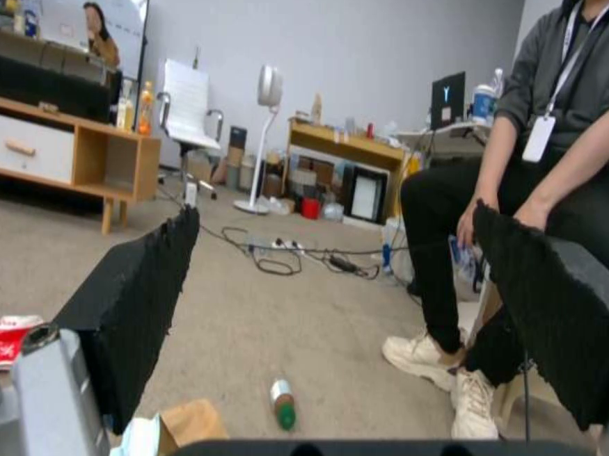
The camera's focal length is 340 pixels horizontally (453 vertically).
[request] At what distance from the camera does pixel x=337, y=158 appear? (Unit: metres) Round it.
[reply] 4.64 m
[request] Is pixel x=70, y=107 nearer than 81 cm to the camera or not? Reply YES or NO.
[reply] NO
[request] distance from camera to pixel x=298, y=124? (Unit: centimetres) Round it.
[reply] 385 cm
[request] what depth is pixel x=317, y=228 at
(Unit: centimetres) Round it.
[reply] 319 cm
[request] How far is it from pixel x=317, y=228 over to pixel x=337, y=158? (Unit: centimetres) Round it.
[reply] 165 cm
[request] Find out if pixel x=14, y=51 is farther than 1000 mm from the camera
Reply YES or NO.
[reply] YES
